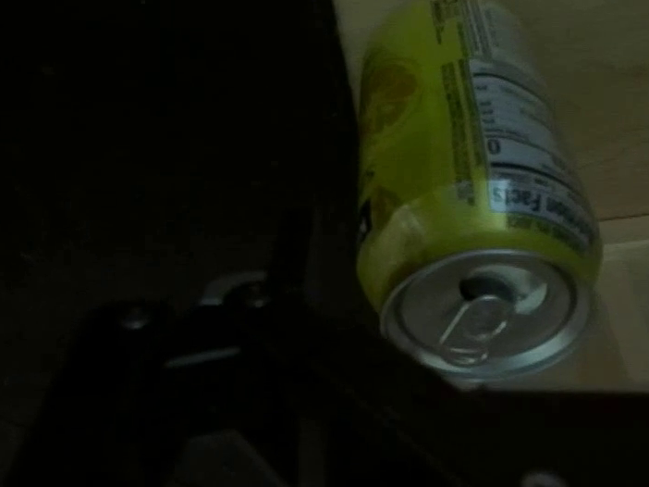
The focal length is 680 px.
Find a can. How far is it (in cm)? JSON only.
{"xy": [478, 233], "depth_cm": 15.9}
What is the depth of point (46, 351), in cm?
37.1
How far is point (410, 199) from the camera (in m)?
0.17
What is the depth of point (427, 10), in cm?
23.1
